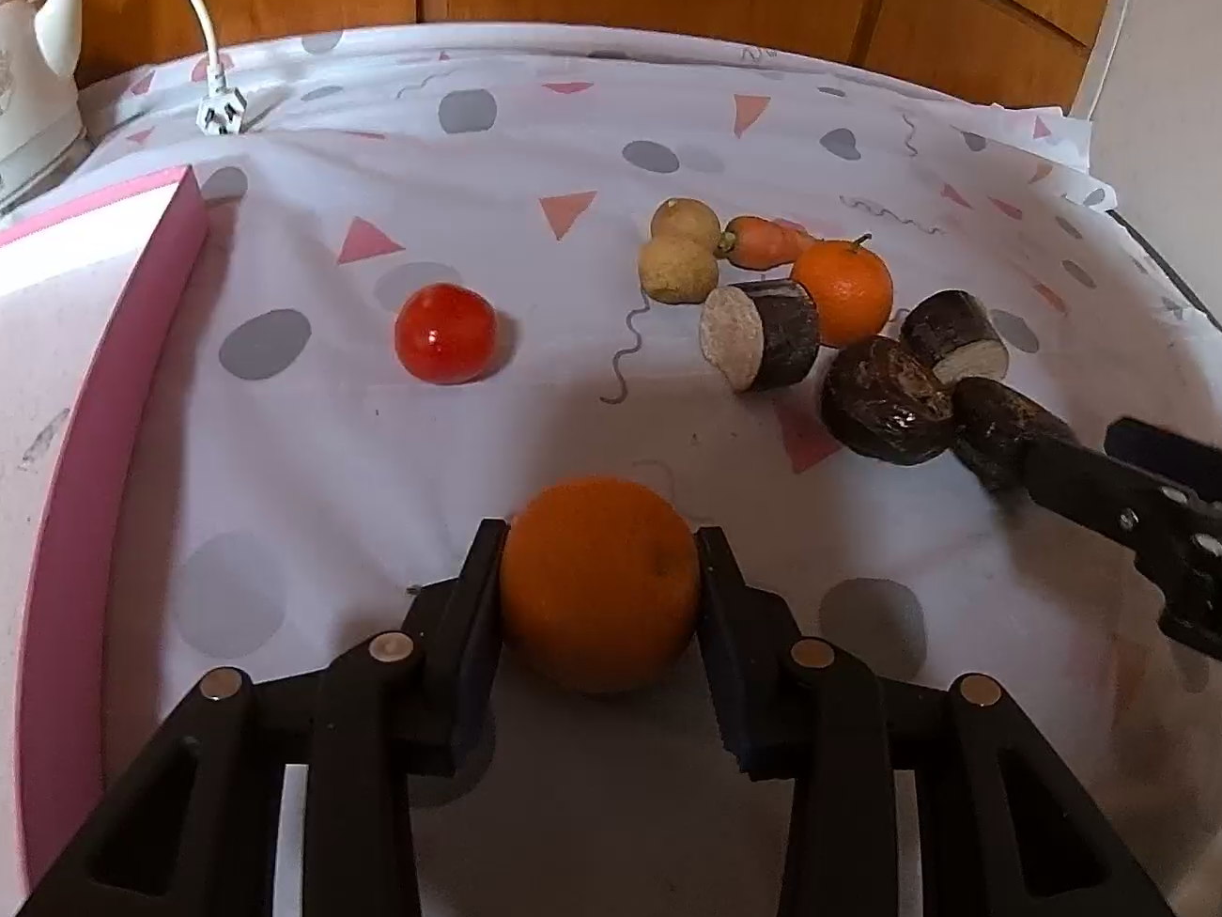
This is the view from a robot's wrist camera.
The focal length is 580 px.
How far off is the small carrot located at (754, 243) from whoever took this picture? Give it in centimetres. 20.7 cm.
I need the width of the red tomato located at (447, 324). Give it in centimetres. 2.7 cm.
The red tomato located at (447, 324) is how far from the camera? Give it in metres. 0.144 m.
